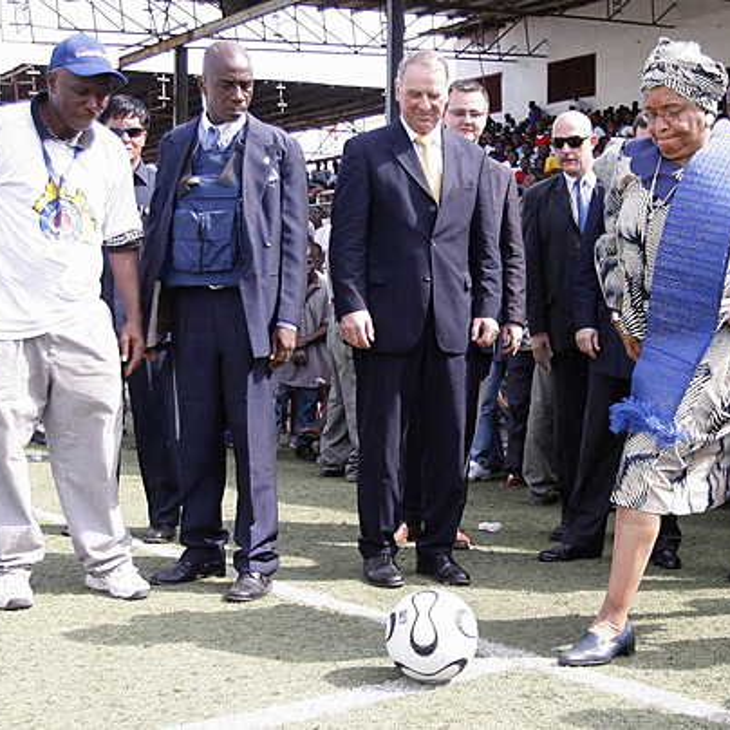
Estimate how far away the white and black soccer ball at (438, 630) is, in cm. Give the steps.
Edge pixels: (432, 587), (432, 684)
Real size ≈ 31.1 cm
Size in the image = 684 - 587 = 97 px
Focal length ≈ 1210 px
Distance from the camera = focal length × real size / size in the image = 1210 × 31.1 / 97 = 387.9 cm
